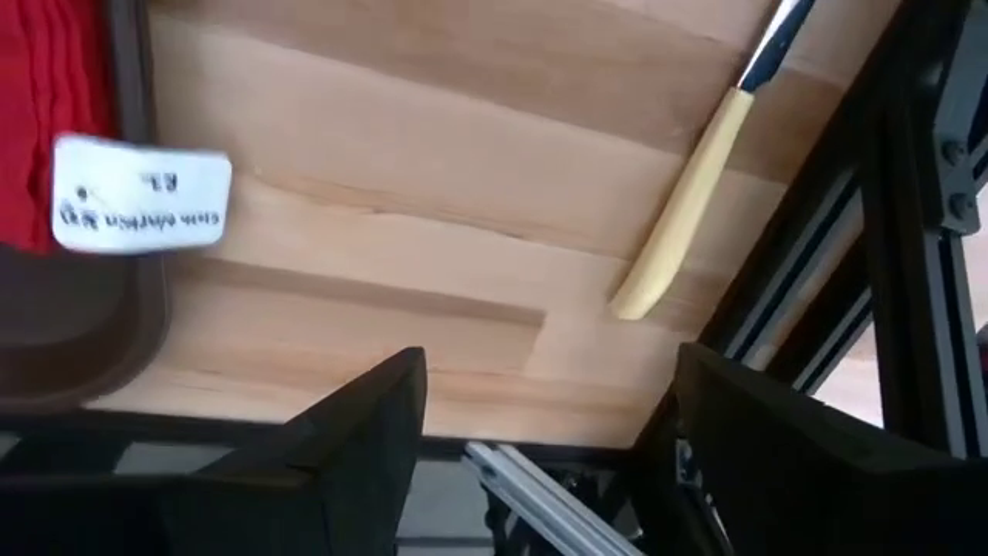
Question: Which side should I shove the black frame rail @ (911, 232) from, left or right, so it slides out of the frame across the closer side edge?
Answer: Left

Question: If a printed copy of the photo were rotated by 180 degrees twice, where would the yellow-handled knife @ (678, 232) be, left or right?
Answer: Right

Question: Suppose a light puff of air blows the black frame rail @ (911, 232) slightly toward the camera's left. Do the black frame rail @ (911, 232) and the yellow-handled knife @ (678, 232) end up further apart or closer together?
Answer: Closer together

